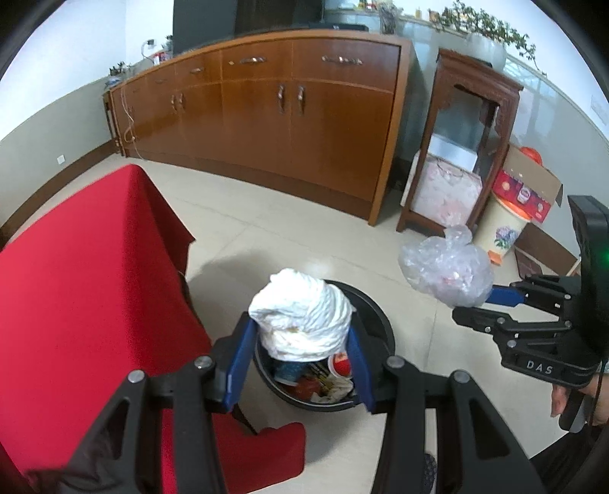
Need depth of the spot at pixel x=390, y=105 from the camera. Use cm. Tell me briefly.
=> It's roughly 60.1 cm from the lens.
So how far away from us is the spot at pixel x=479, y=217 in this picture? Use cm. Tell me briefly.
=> That's 92.5 cm.
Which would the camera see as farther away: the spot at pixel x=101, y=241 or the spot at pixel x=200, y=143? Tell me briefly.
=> That would be the spot at pixel x=200, y=143.
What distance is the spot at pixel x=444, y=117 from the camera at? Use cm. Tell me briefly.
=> Close to 79.4 cm.
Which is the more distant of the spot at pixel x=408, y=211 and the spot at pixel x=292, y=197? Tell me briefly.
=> The spot at pixel x=292, y=197 lies farther out.
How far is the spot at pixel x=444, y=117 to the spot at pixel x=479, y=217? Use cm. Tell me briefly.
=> Looks like 53.9 cm.
